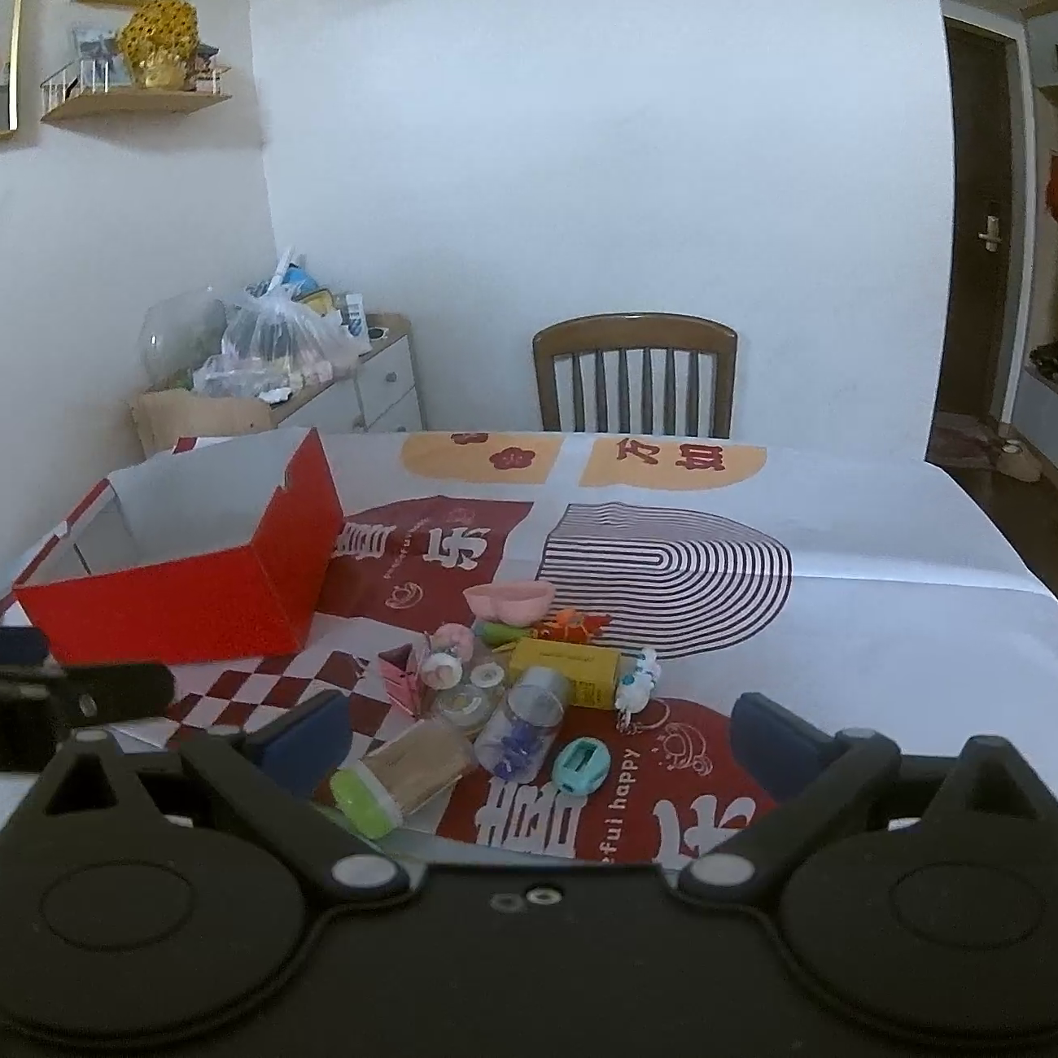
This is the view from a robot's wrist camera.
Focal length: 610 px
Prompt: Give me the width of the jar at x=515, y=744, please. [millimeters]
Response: ~39 mm

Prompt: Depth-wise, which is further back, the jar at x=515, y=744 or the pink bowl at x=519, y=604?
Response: The pink bowl

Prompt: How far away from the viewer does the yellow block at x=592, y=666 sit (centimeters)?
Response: ~38.7 cm

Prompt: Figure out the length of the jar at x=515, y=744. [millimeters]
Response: ~74 mm

